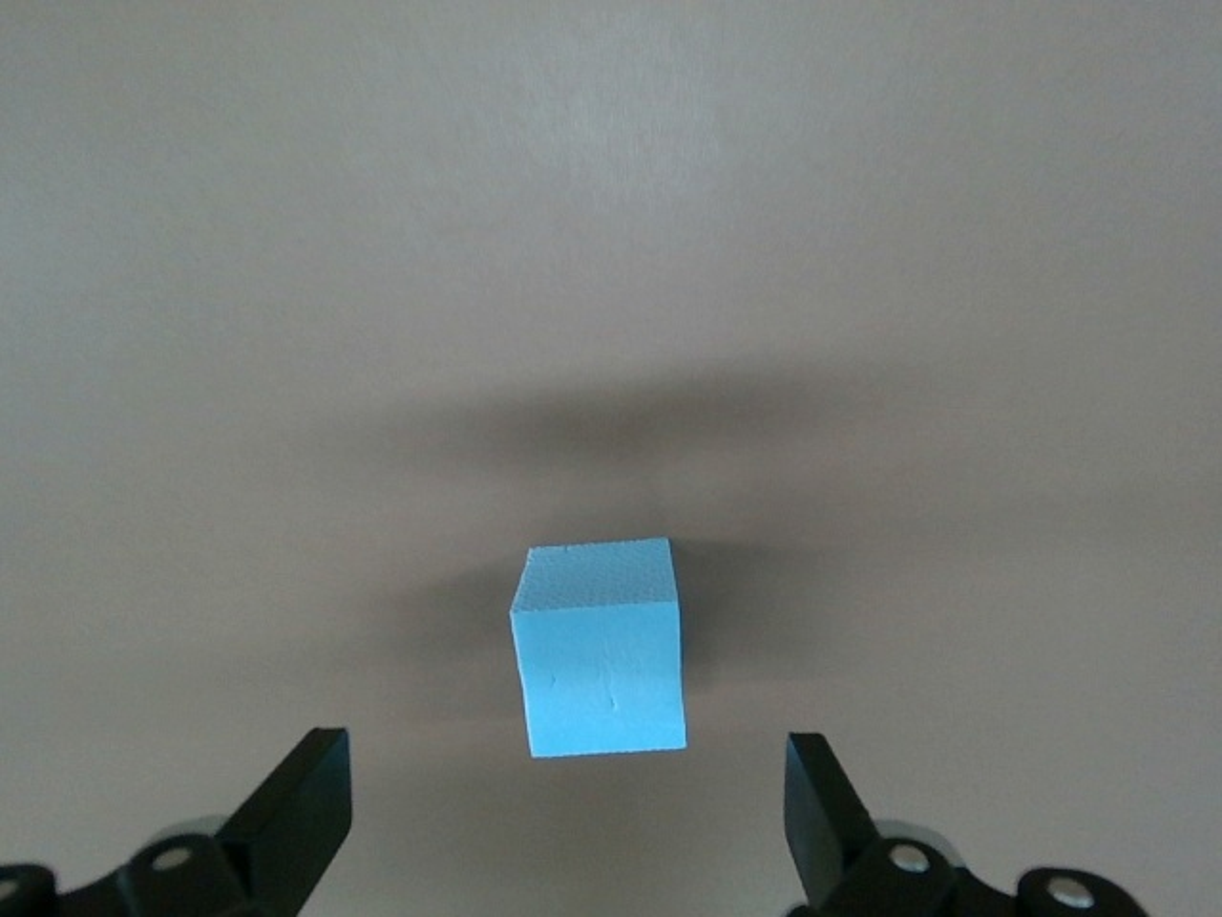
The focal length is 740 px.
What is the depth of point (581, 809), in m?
0.351
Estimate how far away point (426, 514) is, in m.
0.309
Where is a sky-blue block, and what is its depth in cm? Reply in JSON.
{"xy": [596, 606], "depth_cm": 25.3}
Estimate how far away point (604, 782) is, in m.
0.347
